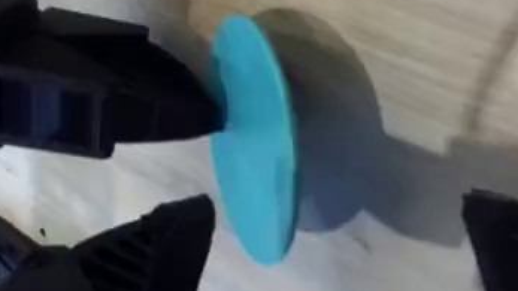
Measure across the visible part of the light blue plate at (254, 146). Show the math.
True size ≈ 11.1 cm
Edge pixels: (247, 19), (259, 262)
Size in pixels = √((259 - 247)² + (262 - 19)²) = 243 px
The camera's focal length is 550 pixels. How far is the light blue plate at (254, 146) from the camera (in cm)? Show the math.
Distance from the camera = focal length × true size / size in pixels = 550 × 11.1 / 243 = 25.1 cm
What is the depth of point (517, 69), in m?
0.203
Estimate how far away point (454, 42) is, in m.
0.213
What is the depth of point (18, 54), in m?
0.232
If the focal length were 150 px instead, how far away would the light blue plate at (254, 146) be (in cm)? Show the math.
Distance from the camera = focal length × true size / size in pixels = 150 × 11.1 / 243 = 6.9 cm
